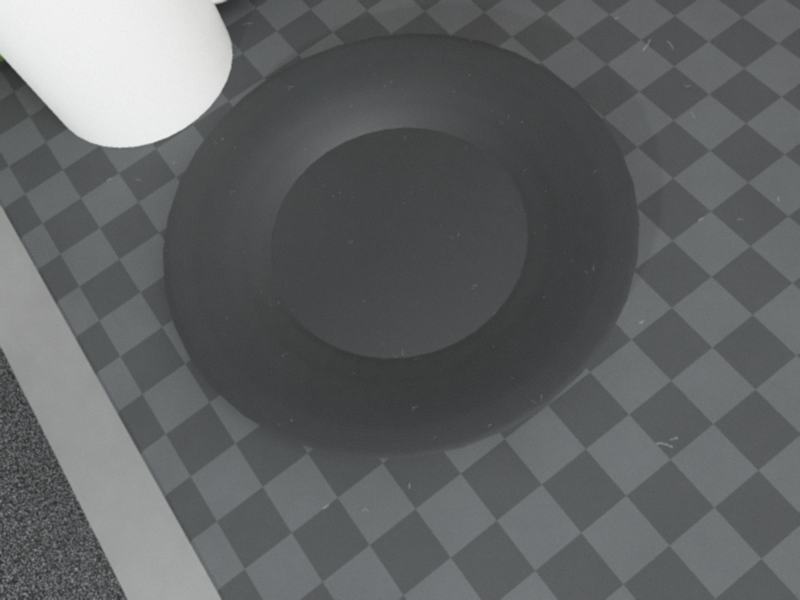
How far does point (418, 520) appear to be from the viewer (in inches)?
9.65

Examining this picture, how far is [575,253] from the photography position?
264mm

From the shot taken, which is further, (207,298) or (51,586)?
(51,586)

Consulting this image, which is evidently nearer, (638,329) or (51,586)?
(638,329)

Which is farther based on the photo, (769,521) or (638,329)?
(638,329)

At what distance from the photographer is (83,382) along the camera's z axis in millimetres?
1167

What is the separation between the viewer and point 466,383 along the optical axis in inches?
9.85

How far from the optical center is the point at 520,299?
265 millimetres

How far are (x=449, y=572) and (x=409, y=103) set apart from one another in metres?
0.188

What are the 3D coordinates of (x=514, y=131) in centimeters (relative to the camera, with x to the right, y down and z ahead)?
(4.7, -6.9, 29.1)

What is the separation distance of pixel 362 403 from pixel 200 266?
8.7cm

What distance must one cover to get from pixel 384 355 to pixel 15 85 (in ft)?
0.782

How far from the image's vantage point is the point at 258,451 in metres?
0.262

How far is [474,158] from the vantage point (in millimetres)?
295

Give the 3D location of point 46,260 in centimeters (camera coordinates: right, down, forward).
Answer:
(-15.3, -1.7, 30.7)

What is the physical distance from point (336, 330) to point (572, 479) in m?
0.102

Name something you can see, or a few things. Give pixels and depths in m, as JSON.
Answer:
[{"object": "plate", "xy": [401, 246], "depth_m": 0.283}]

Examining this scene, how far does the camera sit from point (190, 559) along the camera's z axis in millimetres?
1034
